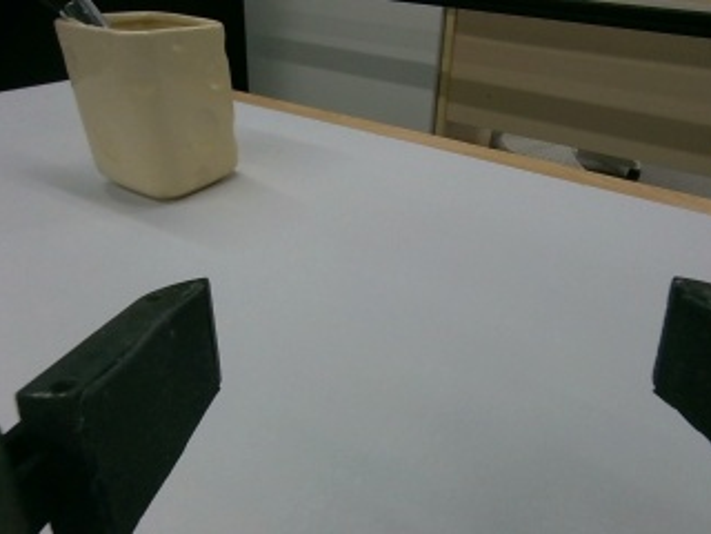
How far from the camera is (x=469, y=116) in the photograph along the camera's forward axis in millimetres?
1490

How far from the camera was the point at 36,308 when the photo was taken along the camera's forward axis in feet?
0.819

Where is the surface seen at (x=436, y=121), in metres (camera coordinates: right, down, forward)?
(0.262, -0.467, 1.533)

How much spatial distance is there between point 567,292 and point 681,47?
120.1 cm

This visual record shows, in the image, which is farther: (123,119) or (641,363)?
(123,119)

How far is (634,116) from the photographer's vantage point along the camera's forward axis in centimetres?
123.3

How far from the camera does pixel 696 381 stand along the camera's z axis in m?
0.080

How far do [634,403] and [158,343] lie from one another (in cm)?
19.8

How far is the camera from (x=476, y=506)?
161 mm

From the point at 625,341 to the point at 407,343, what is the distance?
0.359 feet

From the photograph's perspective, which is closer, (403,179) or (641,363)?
(641,363)

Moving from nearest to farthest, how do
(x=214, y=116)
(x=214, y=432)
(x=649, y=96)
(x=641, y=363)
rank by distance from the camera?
(x=214, y=432), (x=641, y=363), (x=214, y=116), (x=649, y=96)

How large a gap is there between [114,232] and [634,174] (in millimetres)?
2091

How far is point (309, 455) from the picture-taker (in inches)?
7.04

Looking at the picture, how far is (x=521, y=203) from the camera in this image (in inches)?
14.18

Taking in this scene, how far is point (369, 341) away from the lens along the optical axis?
0.230 meters

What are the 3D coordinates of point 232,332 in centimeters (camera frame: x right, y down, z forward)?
(-5.8, 3.1, 23.5)
